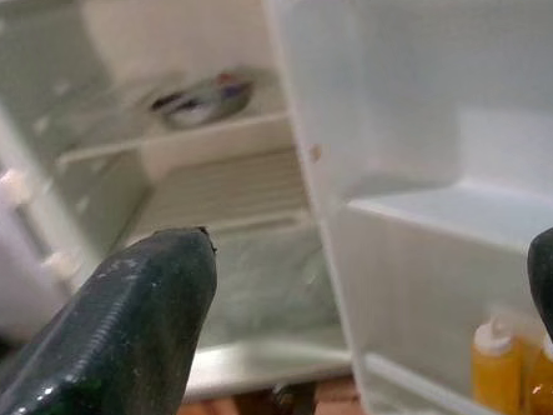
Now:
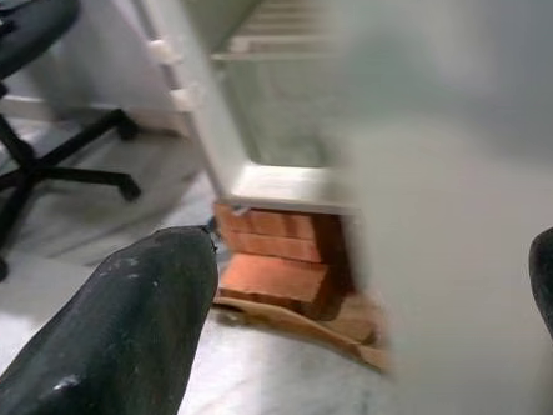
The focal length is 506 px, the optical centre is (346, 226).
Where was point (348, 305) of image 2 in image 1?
out of view
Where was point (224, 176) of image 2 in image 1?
hidden
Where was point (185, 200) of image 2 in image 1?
hidden
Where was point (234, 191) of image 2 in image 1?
hidden
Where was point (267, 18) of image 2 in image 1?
[158, 215]
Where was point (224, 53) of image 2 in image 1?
hidden
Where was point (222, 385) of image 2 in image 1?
out of view
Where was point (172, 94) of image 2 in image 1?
hidden
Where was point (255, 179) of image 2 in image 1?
hidden
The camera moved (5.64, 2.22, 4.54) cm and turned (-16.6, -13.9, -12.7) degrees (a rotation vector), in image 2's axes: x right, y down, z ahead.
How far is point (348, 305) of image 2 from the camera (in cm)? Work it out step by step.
In image 1: out of view, so can't triangulate
Depth ≈ 98.0 cm
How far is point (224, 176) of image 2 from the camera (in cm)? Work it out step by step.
In image 1: hidden, so can't triangulate
Depth ≈ 90.1 cm
